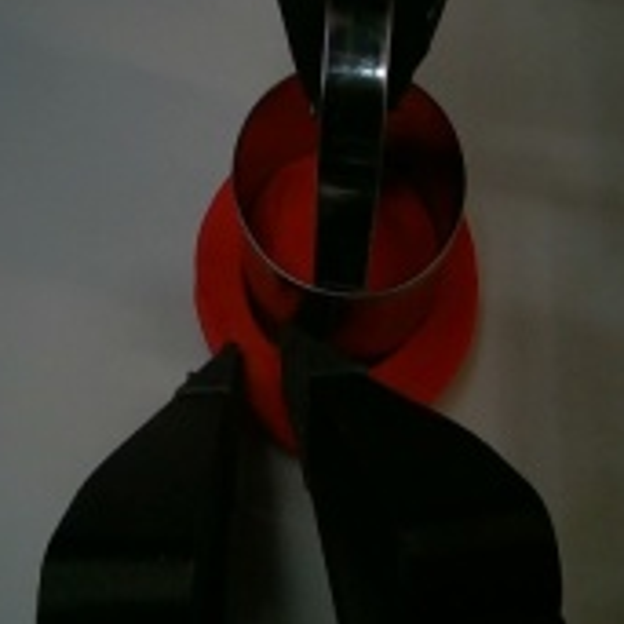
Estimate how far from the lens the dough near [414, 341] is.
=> The z-distance from the camera to the dough near [414, 341] is 14.1 centimeters.
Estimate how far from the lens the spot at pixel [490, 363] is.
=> The z-distance from the camera to the spot at pixel [490, 363] is 15.6 centimeters.
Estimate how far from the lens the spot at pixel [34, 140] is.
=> The z-distance from the camera to the spot at pixel [34, 140] is 18.1 centimeters.
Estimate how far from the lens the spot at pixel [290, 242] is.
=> The z-distance from the camera to the spot at pixel [290, 242] is 13.9 centimeters.
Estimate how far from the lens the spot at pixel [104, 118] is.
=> The z-distance from the camera to the spot at pixel [104, 118] is 18.5 centimeters.
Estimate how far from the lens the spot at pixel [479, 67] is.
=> The z-distance from the camera to the spot at pixel [479, 67] is 19.8 centimeters.
